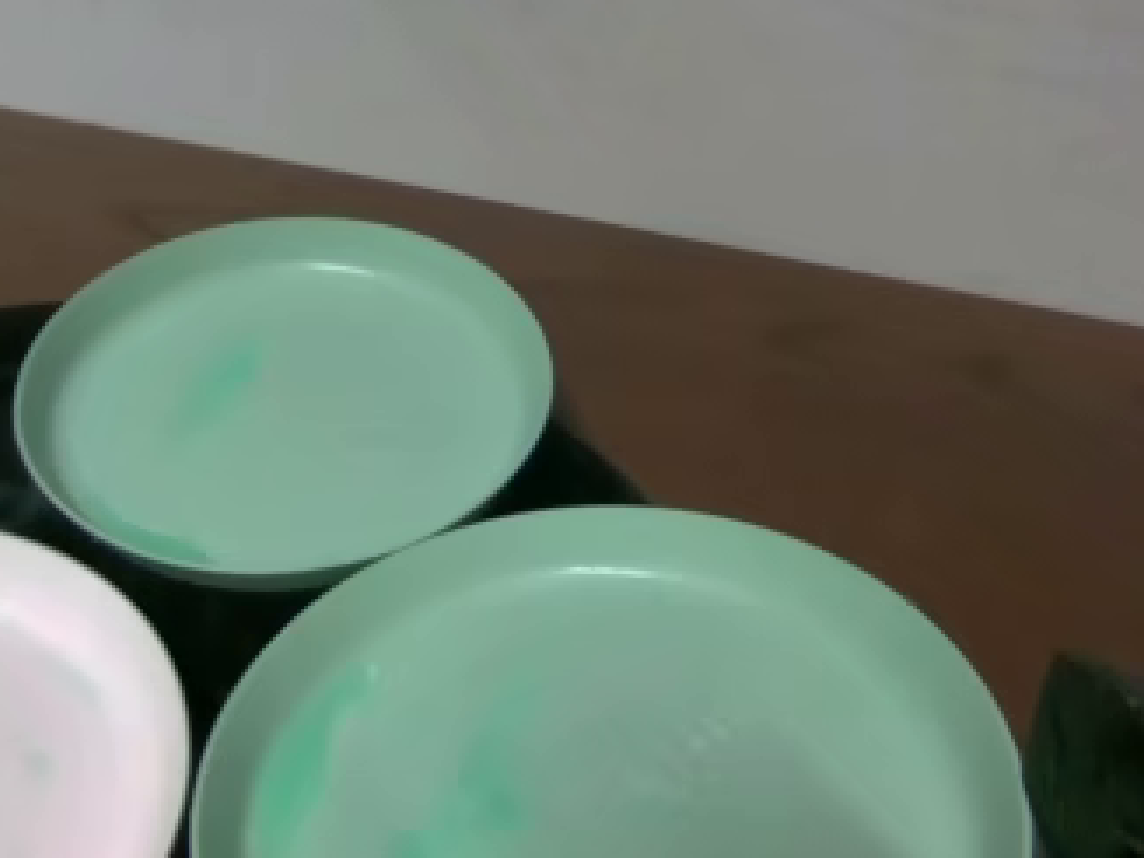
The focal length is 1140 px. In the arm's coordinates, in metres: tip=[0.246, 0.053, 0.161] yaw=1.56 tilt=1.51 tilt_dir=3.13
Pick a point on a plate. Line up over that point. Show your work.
Plate: at (610, 744)
Where the gripper would land: below the picture
Offset right in the picture: about 0.049 m
Offset up in the picture: about 0.145 m
Picture right, in the arm's axes = (cos(yaw), sin(yaw)) = (cos(1.56), sin(1.56)) = (0.011, 1.000)
Picture up, in the arm's axes = (-sin(yaw), cos(yaw)) = (-1.000, 0.011)
Move = offset right * picture right + offset up * picture up = 0.049 * (0.011, 1.000) + 0.145 * (-1.000, 0.011) = (-0.144, 0.051) m
New position = tip + move = (0.246, 0.053) + (-0.144, 0.051) = (0.102, 0.104) m
Distance to move = sqrt((-0.144)^2 + 0.051^2) = 0.153 m
Already lined up (within 0.02 m)? 0.153 >= 0.02, so no
